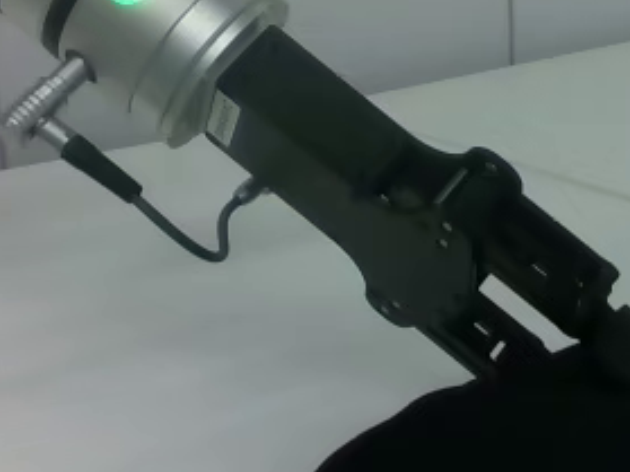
**Question:** what is distance of pixel (184, 434) to the camera
**Answer:** around 48.5 cm

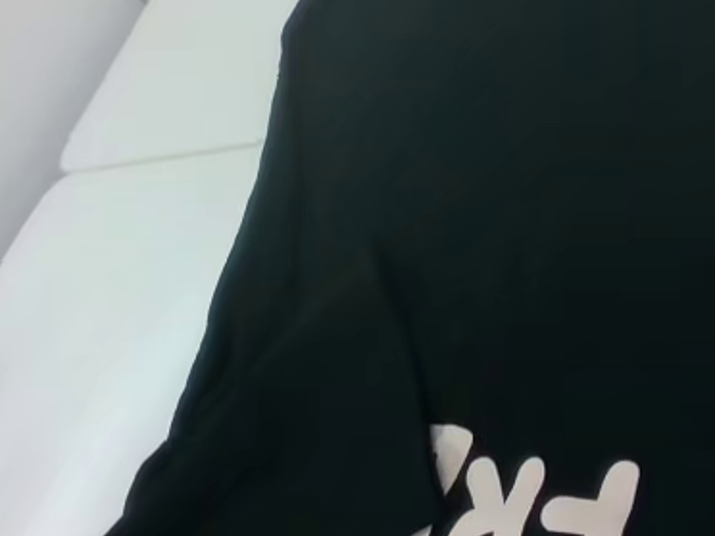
**Question:** what is distance of pixel (325, 433) to the camera
**Answer:** around 48.2 cm

